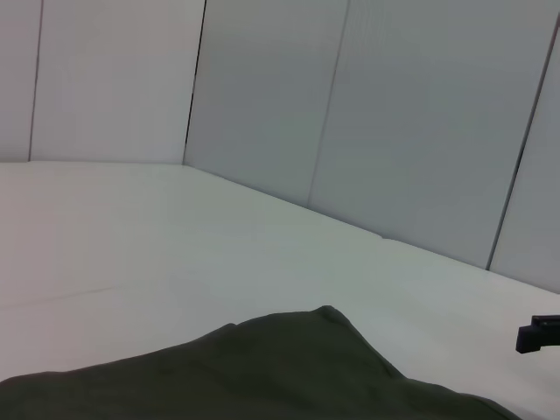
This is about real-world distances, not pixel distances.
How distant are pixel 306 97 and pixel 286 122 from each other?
2.74 inches

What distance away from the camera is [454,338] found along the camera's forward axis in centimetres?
55.3

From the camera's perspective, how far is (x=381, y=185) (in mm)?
955

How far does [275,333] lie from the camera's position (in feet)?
1.591

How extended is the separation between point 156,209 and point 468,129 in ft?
1.658

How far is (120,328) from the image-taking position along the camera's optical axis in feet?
1.461

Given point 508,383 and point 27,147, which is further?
point 27,147

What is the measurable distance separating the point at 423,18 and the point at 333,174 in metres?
0.311

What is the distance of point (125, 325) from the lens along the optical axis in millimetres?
452

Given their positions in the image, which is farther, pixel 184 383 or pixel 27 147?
pixel 27 147

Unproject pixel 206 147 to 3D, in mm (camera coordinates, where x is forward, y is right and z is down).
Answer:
(1244, -159, -154)

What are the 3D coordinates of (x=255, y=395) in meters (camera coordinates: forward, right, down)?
(0.384, -0.013, 0.130)

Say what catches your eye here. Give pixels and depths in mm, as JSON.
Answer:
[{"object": "pale panelled wall", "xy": [394, 131], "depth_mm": 927}, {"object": "shirt", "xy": [289, 372], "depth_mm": 423}]

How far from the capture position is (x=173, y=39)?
1.161 m

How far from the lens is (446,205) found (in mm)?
876

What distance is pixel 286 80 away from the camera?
1.075m

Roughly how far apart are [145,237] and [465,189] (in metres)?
0.502

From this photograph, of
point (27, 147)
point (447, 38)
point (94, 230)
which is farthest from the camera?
point (27, 147)
